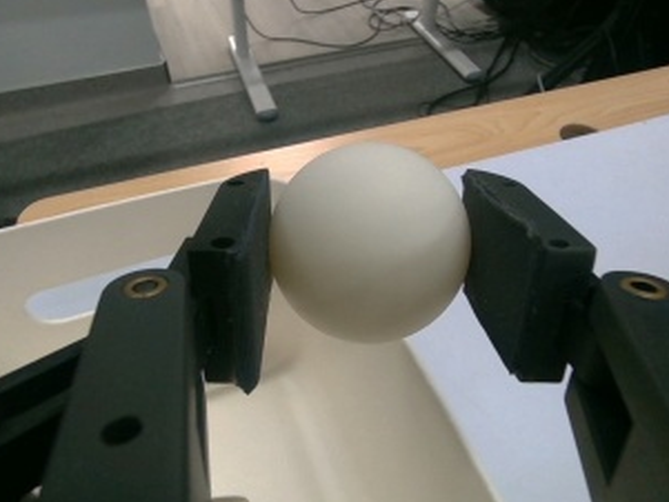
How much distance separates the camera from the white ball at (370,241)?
About 9.8cm
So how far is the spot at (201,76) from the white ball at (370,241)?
About 183.4cm
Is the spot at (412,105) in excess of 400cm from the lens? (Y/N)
N
